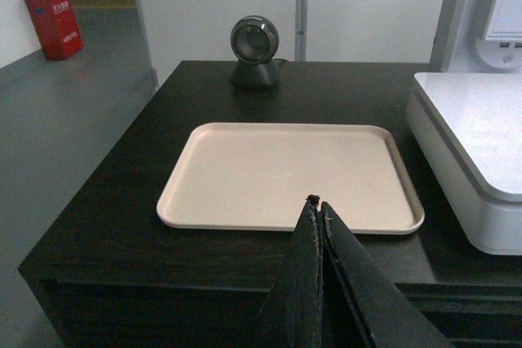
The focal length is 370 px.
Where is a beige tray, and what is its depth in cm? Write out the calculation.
Position in the image: (241, 175)
Endpoints: (172, 173), (409, 181)
Size in the image = √((409 - 172)² + (181 - 173)²) = 237 px
True size ≈ 30.0 cm
Distance from the camera = focal length × true size / size in the image = 370 × 30.0 / 237 = 46.8 cm
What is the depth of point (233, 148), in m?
0.53
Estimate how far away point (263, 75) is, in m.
0.70
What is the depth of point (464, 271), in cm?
35.1
